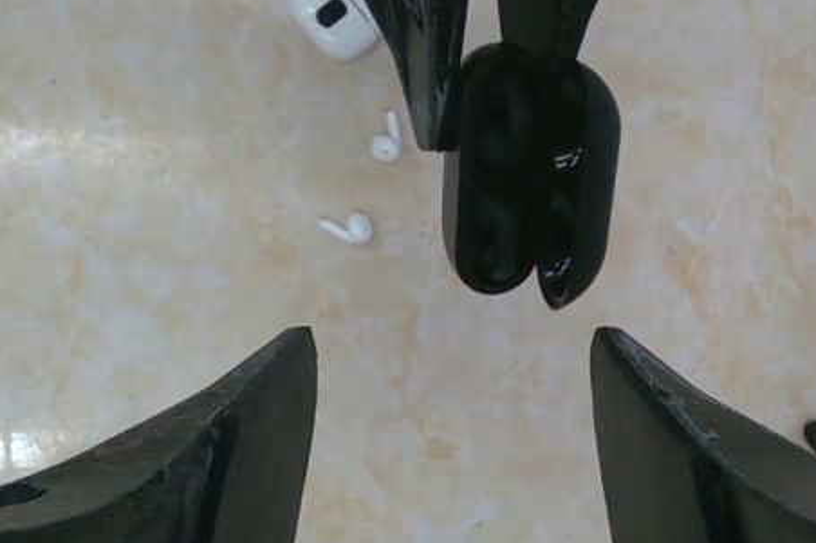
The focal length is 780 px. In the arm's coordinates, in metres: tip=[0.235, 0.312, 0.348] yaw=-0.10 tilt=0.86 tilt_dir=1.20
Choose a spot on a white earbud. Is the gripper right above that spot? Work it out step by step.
White earbud: pixel (387, 141)
Where the gripper would land: (294, 245)
Error right in the picture ≈ 0.054 m
Error up in the picture ≈ 0.063 m
Picture right, in the arm's axes = (cos(yaw), sin(yaw)) = (cos(-0.10), sin(-0.10)) = (0.995, -0.100)
Picture up, in the arm's axes = (-sin(yaw), cos(yaw)) = (0.100, 0.995)
Move = error right × picture right + error up × picture up = 0.054 × (0.995, -0.100) + 0.063 × (0.100, 0.995) = (0.060, 0.057) m
New position = tip + move = (0.235, 0.312) + (0.060, 0.057) = (0.295, 0.369) m
Distance to move = √(0.060² + 0.057²) = 0.083 m
Lined up (within 0.02 m)? 0.083 ≥ 0.02, so no
